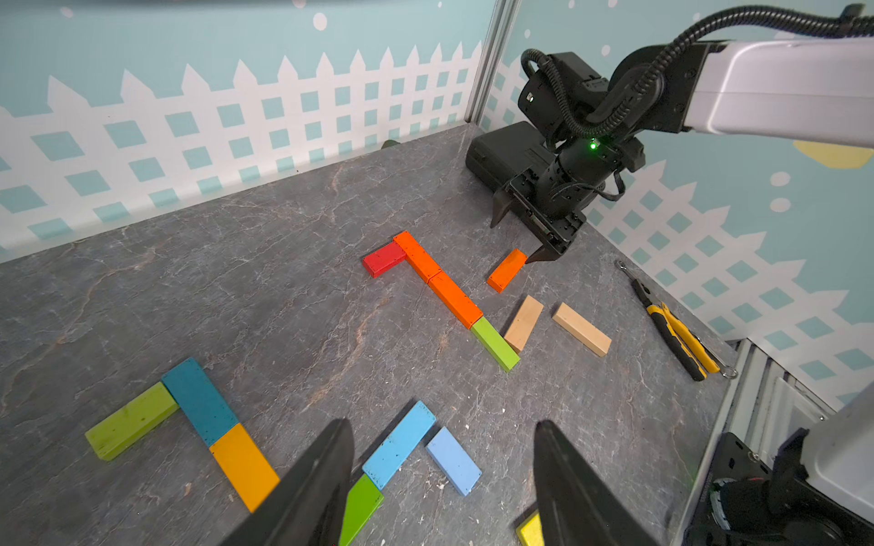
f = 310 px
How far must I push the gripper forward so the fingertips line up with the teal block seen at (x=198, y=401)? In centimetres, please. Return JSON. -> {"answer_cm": 15.3}
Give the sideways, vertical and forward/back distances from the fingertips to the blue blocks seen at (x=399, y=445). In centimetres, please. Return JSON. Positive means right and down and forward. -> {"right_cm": -4.4, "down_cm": 22.1, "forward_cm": 14.7}
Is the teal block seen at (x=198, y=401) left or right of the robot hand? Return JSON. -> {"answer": "left"}
